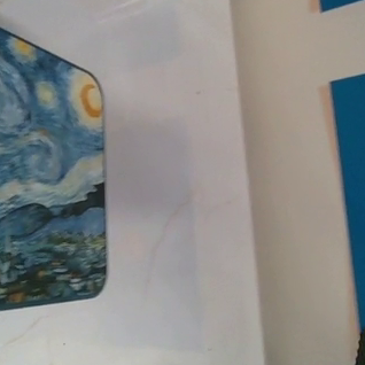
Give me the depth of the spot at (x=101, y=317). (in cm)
35.7 cm
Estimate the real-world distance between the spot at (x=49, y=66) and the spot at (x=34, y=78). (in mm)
15 mm
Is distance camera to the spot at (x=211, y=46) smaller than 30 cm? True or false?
false
